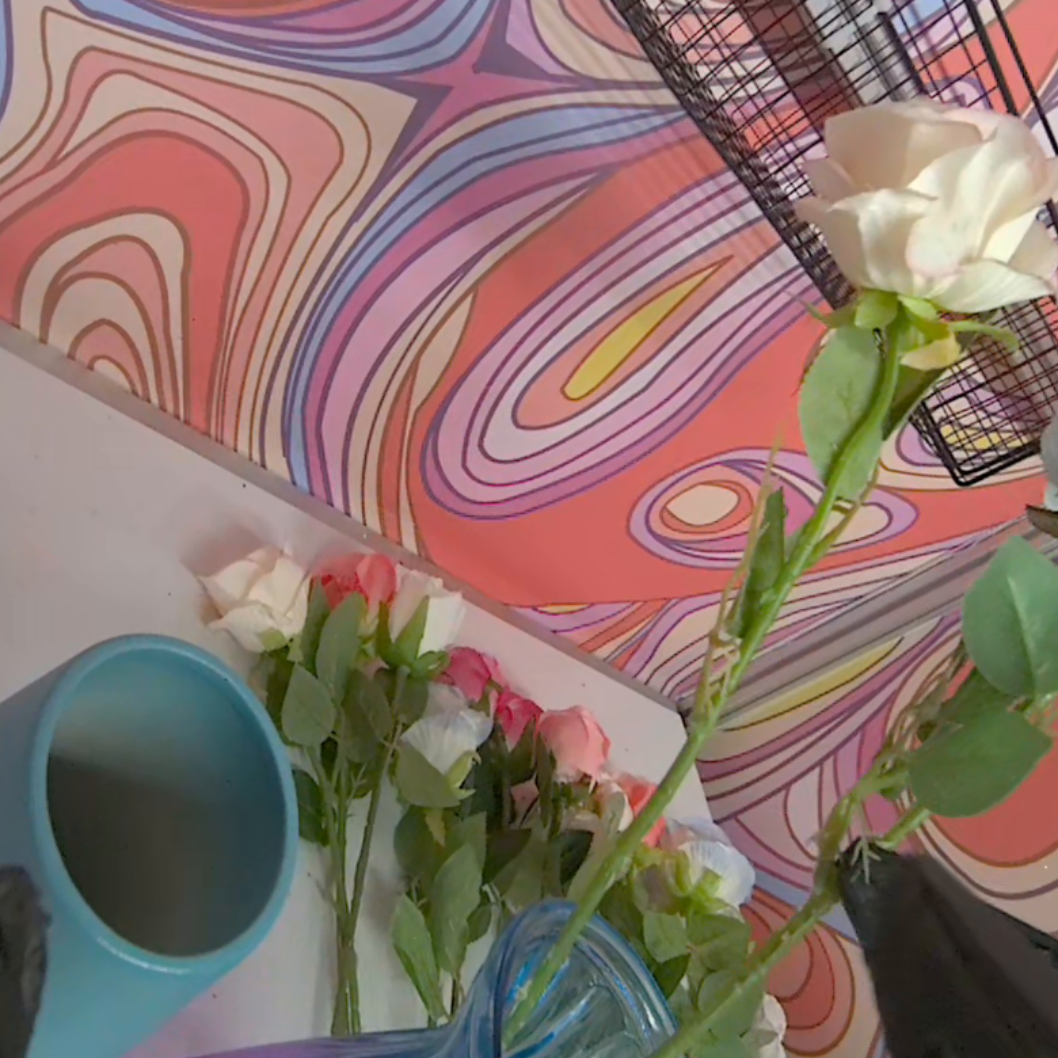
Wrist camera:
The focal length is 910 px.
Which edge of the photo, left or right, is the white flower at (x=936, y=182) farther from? left
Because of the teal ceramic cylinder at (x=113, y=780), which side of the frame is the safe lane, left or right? right
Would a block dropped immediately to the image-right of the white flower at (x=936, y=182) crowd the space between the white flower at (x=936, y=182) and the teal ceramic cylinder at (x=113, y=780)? no
